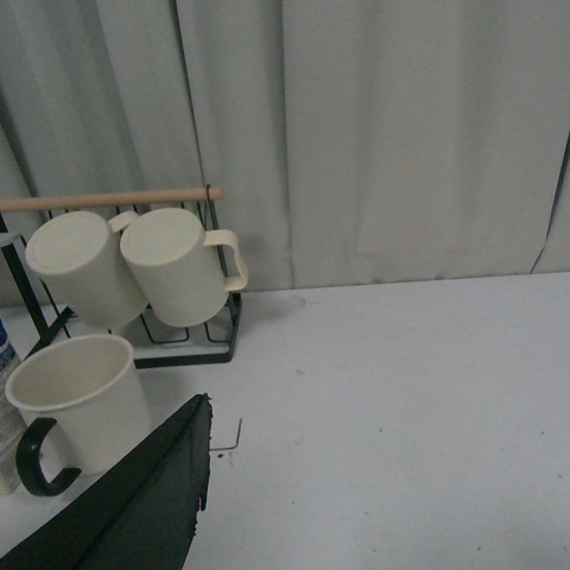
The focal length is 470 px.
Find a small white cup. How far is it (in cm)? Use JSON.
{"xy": [73, 252], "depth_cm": 42.4}
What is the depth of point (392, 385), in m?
0.493
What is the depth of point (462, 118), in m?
0.527
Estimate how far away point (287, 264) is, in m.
0.630
